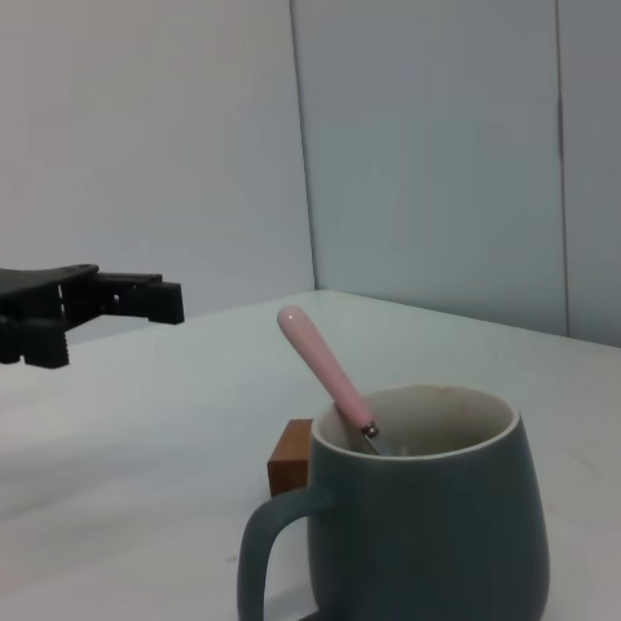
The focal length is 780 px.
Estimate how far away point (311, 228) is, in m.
0.991
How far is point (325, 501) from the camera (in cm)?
27.6
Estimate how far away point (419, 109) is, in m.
0.803
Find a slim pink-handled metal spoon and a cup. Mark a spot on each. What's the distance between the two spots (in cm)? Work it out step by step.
Slim pink-handled metal spoon: pixel (352, 413), depth ≈ 31.6 cm
Cup: pixel (430, 533), depth ≈ 26.2 cm
Difference in the image plane ≈ 4.1 cm
Depth difference = 31.6 − 26.2 = 5.4 cm
Distance = √(difference in the image plane² + depth difference²) = √(4.1² + 5.4²) = 6.8 cm
